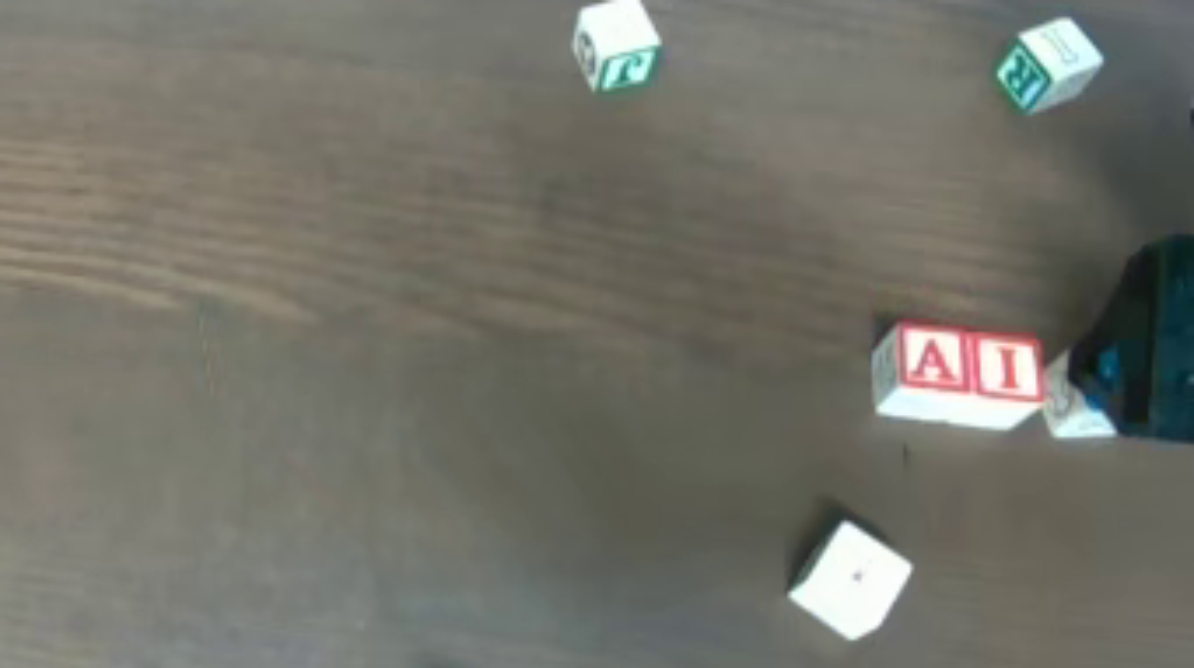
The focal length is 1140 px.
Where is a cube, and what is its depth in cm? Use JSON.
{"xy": [1055, 61], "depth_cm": 53.1}
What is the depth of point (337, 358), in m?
0.497
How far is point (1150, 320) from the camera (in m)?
0.374
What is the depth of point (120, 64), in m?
0.561
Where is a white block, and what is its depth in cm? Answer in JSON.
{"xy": [852, 578], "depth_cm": 43.1}
